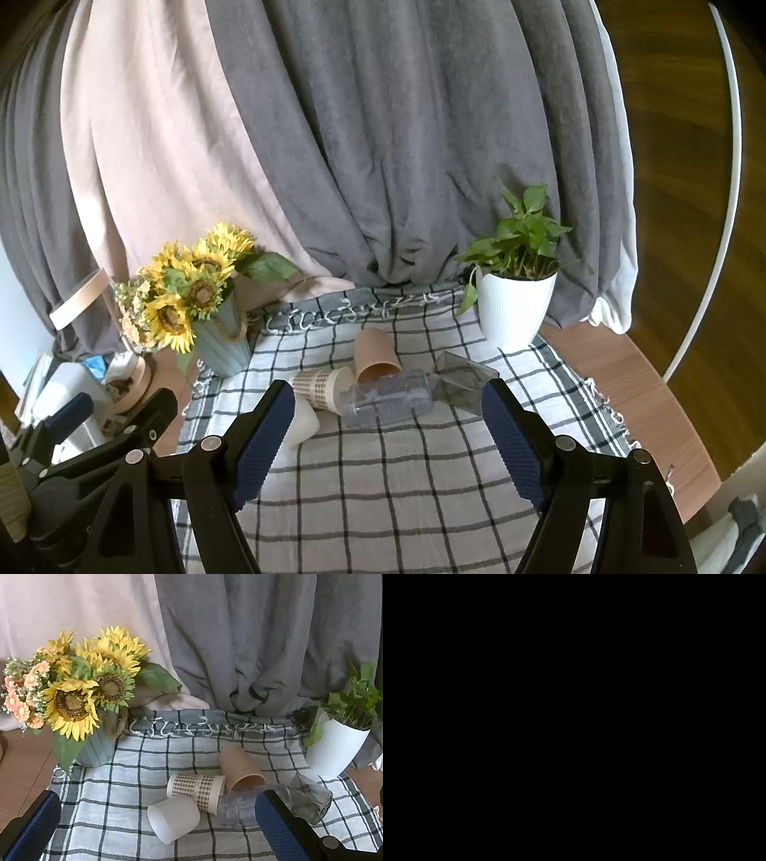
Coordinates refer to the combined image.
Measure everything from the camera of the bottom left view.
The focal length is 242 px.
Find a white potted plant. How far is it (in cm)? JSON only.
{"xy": [335, 750], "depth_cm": 40.9}
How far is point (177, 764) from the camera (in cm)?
51.3
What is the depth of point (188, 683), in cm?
63.4
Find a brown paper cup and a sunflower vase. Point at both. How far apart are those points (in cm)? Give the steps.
Brown paper cup: at (239, 770), depth ≈ 41.1 cm
Sunflower vase: at (94, 750), depth ≈ 46.9 cm
Difference in the image plane ≈ 27.5 cm
Depth difference = 46.9 - 41.1 = 5.8 cm
Distance = sqrt(difference in the image plane^2 + depth difference^2) = sqrt(27.5^2 + 5.8^2) = 28.1 cm
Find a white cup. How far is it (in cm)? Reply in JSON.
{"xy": [174, 817], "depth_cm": 34.4}
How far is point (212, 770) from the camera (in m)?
0.50
